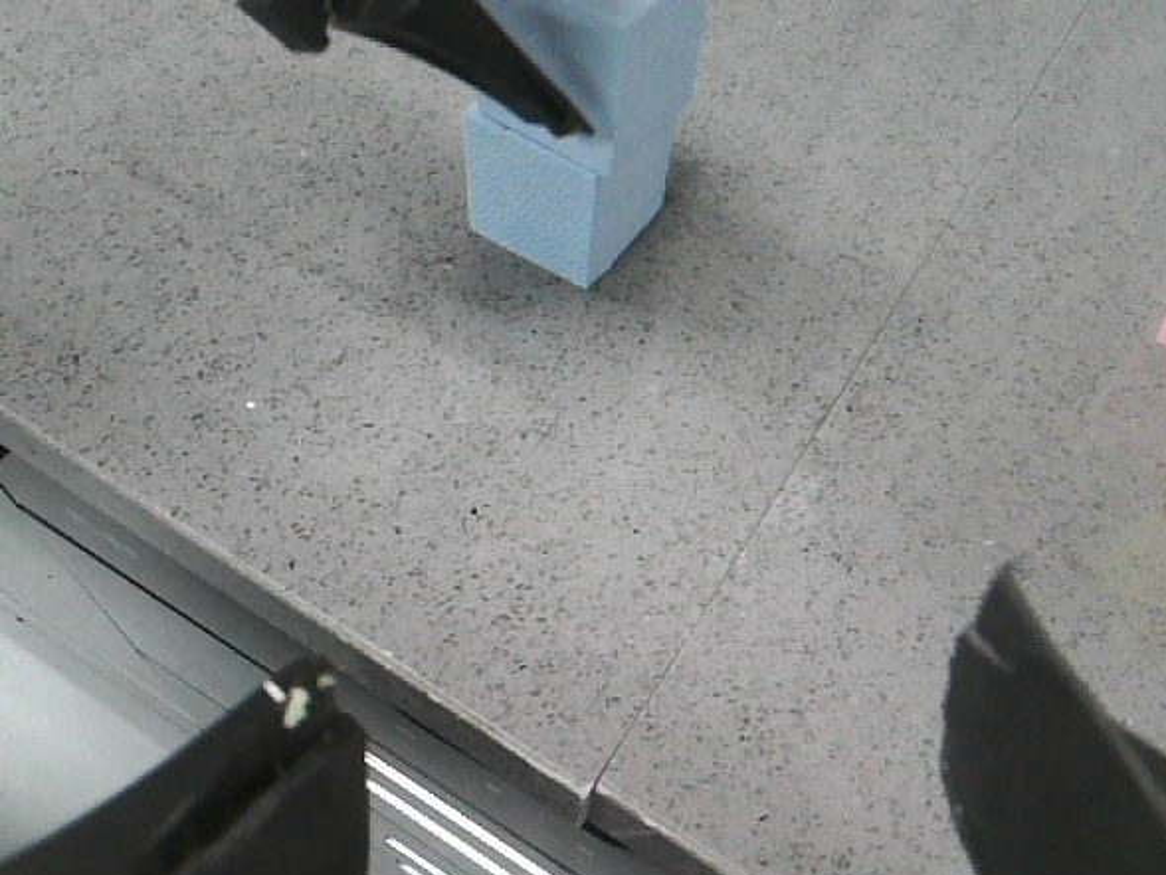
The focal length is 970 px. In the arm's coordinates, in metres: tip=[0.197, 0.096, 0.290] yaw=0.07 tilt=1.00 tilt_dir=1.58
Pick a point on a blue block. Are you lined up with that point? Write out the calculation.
Blue block: at (565, 202)
Where the gripper would land if lowered vertically: below the image
Error right in the image ≈ -0.014 m
Error up in the image ≈ 0.252 m
Image right, in the arm's axes = (cos(yaw), sin(yaw)) = (cos(0.07), sin(0.07)) = (0.998, 0.070)
Image up, in the arm's axes = (-sin(yaw), cos(yaw)) = (-0.070, 0.998)
Move = error right × image right + error up × image up = -0.014 × (0.998, 0.070) + 0.252 × (-0.070, 0.998) = (-0.032, 0.251) m
New position = tip + move = (0.197, 0.096) + (-0.032, 0.251) = (0.165, 0.347) m
Length of the move = √((-0.032)² + 0.251²) = 0.253 m
Lined up (within 0.02 m)? 0.253 ≥ 0.02, so no
